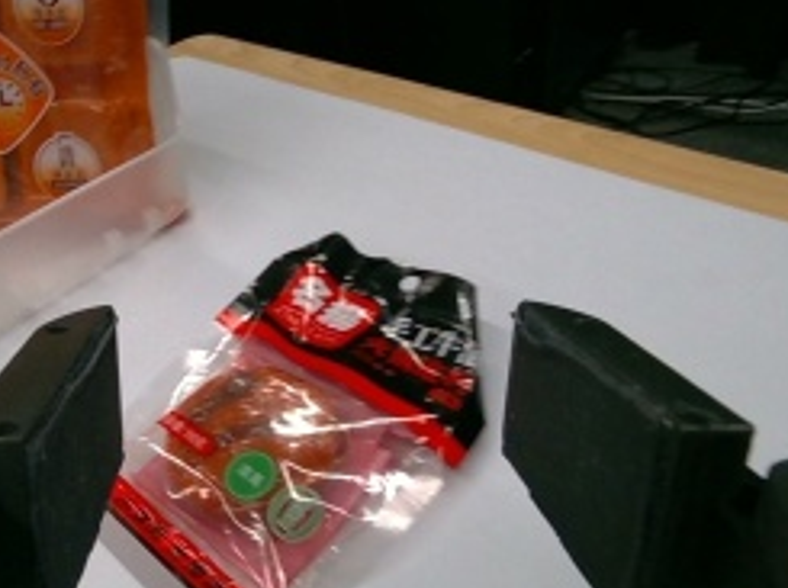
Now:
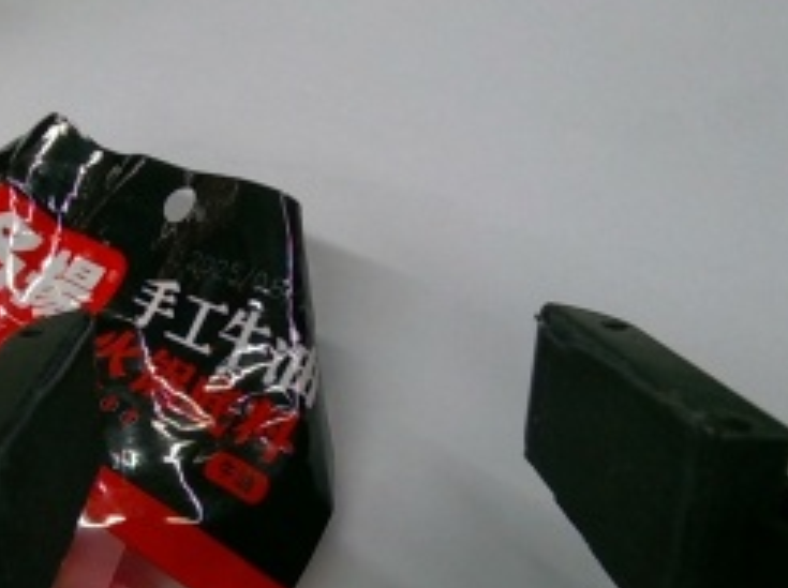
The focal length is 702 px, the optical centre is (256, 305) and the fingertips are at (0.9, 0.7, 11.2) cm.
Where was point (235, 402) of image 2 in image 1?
[443, 371]
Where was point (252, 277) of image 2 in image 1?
[450, 318]
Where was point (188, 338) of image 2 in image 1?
[416, 343]
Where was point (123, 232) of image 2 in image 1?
[378, 293]
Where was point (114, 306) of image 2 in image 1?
[374, 327]
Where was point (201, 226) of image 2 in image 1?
[422, 294]
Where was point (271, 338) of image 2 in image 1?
[461, 344]
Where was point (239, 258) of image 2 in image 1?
[443, 309]
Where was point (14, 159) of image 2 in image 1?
[314, 252]
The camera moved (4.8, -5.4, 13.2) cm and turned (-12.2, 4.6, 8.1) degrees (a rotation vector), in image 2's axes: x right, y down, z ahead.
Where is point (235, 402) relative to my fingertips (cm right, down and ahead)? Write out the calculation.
In image 1: (443, 371)
Lens distortion: small
Without the rotation = (443, 371) rotated by (12.2, -4.6, -8.1) degrees = (382, 199)
Shift in y = 199 - 402 = -203 px
Pixels from centre = 199 - 305 = -106 px
Depth = (focal length * move down - pixels from centre * move ahead) / shift = (702 * (-5.4) - (-106) * 13.2) / (-203) = (-3790.8 - (-1399.2)) / (-203) = -2391.6 / (-203) = 11.8 cm
Right of the camera = (x - centre x) * depth / focal length = (235 - 256) * 11.8 / 702 = -0.4 cm
Down from the camera = (y - centre y) * depth / focal length = (402 - 305) * 11.8 / 702 = 1.6 cm
From the fingertips = (right, down, depth) - fingertips = (-0.4, 1.6, 11.8) - (0.9, 0.7, 11.2) = (-1.3, 0.9, 0.6) cm
Would the fingertips close on that exact spot? maybe
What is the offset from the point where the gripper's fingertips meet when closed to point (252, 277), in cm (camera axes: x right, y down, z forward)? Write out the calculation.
In image 1: (450, 318)
Lens distortion: small
Without the rotation = (450, 318) rotated by (12.2, -4.6, -8.1) degrees = (383, 144)
Shift in y = 144 - 277 = -133 px
Pixels from centre = 144 - 305 = -161 px
Depth = (focal length * move down - pixels from centre * move ahead) / shift = (702 * (-5.4) - (-161) * 13.2) / (-133) = (-3790.8 - (-2125.2)) / (-133) = -1665.6 / (-133) = 12.5 cm
Right of the camera = (x - centre x) * depth / focal length = (252 - 256) * 12.5 / 702 = -0.1 cm
Down from the camera = (y - centre y) * depth / focal length = (277 - 305) * 12.5 / 702 = -0.5 cm
From the fingertips = (right, down, depth) - fingertips = (-0.1, -0.5, 12.5) - (0.9, 0.7, 11.2) = (-1.0, -1.2, 1.3) cm
Would the fingertips close on that exact spot? no
